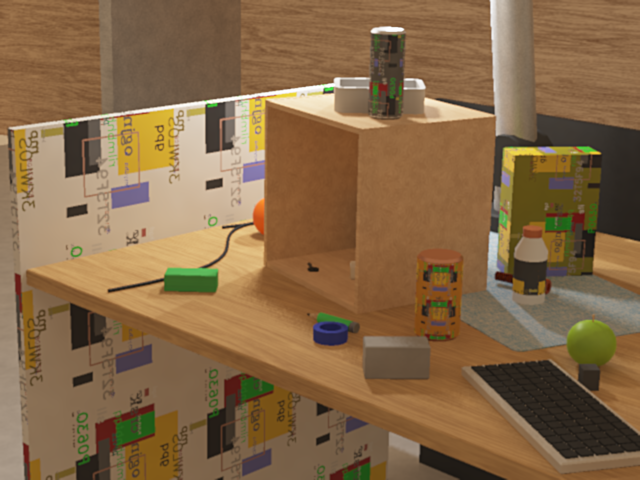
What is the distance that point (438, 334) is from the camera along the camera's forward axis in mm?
1791

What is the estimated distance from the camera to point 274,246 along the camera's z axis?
2.132 m

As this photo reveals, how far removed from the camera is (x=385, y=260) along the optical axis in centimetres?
190.6

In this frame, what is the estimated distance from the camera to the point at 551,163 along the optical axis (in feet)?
6.734

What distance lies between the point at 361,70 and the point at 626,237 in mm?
3294

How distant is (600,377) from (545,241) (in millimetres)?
449

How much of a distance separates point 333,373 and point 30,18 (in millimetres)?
5325

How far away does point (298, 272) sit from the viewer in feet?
6.801

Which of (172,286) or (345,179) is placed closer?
(172,286)

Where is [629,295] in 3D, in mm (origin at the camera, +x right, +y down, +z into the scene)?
(497, 89, 2016)

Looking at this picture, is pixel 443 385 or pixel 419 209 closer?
pixel 443 385

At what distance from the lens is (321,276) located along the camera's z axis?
2.054 meters

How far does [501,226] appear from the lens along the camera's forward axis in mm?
2119

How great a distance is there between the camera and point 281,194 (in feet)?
6.938

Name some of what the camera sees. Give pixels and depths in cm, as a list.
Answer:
- block (589, 376): 162.3 cm

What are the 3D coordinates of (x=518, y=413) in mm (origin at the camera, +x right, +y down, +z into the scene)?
(240, 210, 1519)

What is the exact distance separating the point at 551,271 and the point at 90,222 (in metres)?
0.792

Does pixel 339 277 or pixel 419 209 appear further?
pixel 339 277
